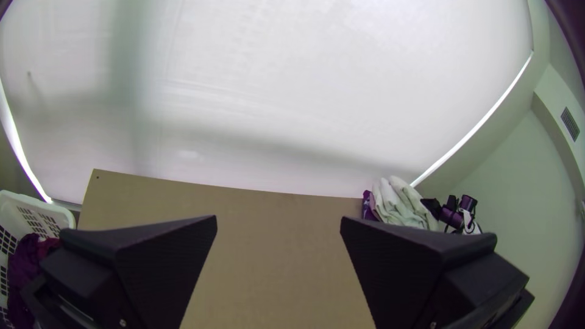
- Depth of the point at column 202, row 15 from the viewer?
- About 26.8 cm.
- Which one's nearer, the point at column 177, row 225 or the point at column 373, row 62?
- The point at column 177, row 225.
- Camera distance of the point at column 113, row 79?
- About 29.9 cm.
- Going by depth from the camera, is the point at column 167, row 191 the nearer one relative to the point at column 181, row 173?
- Yep.
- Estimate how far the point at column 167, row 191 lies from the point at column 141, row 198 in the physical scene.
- About 7.5 cm.
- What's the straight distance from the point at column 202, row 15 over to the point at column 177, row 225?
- About 35.2 cm.
